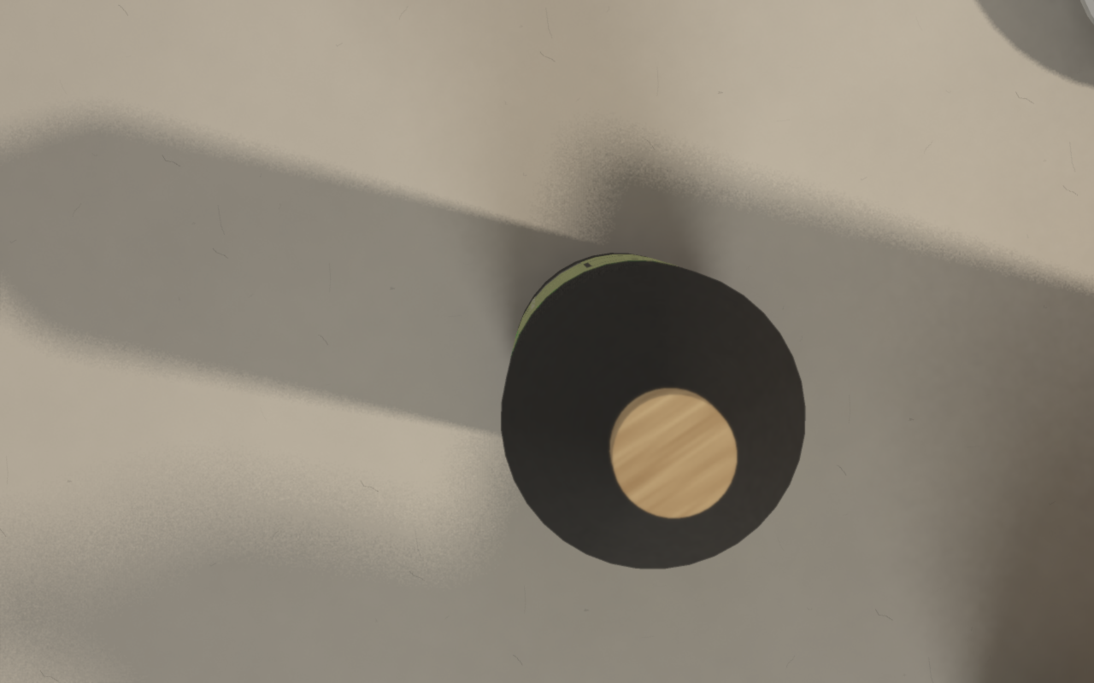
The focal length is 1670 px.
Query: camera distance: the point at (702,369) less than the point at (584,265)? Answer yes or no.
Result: yes
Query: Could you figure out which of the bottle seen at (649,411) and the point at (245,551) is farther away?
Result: the point at (245,551)
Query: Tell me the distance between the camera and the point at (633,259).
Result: 56.2 cm
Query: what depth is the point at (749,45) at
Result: 70.3 cm
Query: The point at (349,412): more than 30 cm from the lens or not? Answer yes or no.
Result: yes
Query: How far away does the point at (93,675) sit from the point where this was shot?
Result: 72.2 cm
